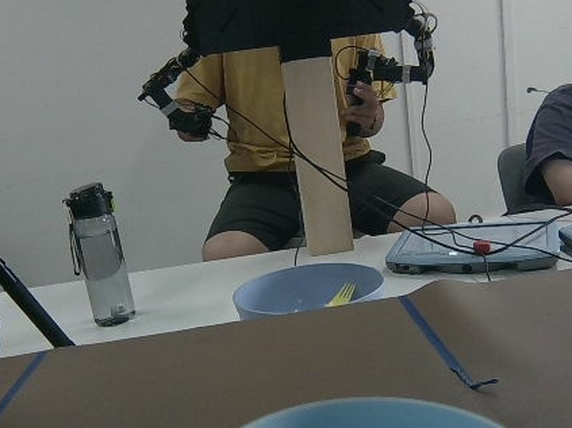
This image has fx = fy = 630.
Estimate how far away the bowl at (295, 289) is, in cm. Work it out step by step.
Actual size ~ 19.7 cm
Edge pixels: (233, 299), (382, 274)
Size in pixels = sqrt((382 - 233)**2 + (299 - 274)**2) = 151 px
Depth = focal length * actual size / size in pixels = 630 * 19.7 / 151 = 82.2 cm
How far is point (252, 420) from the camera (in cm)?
49.2
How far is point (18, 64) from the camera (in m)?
2.278
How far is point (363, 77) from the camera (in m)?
1.447
